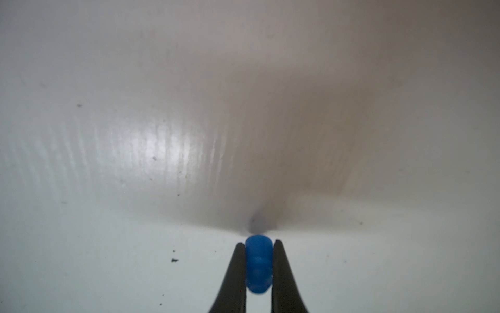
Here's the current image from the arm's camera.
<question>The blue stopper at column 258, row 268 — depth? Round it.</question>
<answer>That's 8 cm.</answer>
